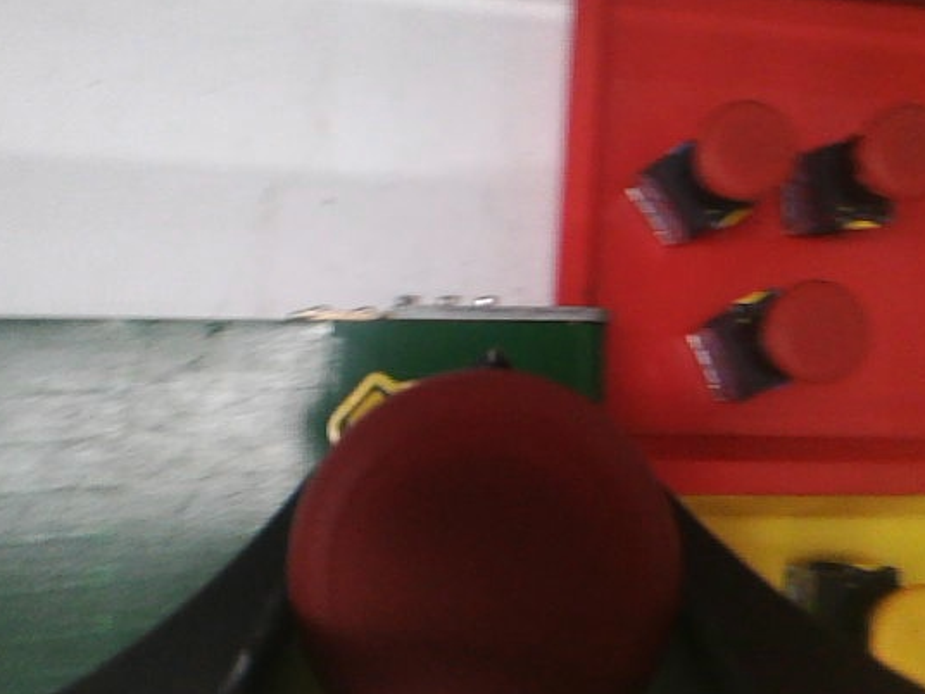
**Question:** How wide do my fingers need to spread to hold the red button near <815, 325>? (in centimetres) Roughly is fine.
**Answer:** 4

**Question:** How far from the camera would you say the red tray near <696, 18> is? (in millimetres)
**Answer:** 402

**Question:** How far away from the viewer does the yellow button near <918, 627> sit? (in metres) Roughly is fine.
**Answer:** 0.29

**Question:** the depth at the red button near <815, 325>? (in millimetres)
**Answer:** 302

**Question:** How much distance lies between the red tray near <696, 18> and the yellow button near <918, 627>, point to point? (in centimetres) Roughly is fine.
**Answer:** 27

